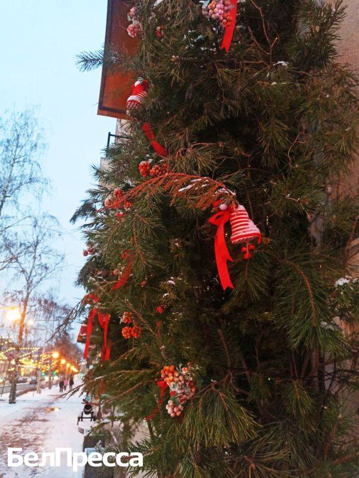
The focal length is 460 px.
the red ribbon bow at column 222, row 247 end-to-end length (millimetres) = 193
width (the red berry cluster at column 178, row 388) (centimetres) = 6.4
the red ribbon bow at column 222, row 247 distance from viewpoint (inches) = 40.4
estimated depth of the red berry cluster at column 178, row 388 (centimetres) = 107.7
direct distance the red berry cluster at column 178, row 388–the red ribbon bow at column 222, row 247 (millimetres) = 346
